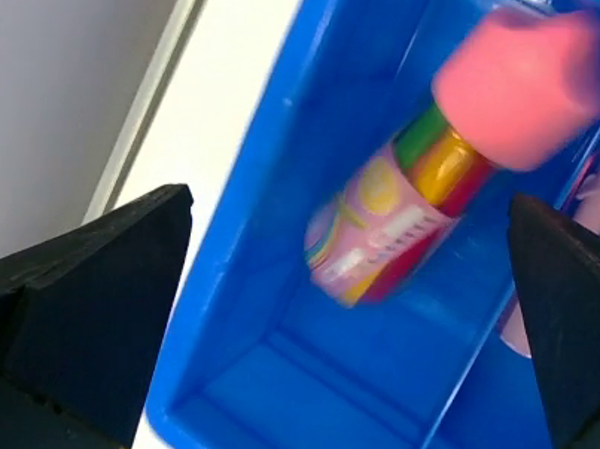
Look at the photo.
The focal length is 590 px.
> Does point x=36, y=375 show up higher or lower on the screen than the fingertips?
lower
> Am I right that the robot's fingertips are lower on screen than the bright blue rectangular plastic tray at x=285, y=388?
no
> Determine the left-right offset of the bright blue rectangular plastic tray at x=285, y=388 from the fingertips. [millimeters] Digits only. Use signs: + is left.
28
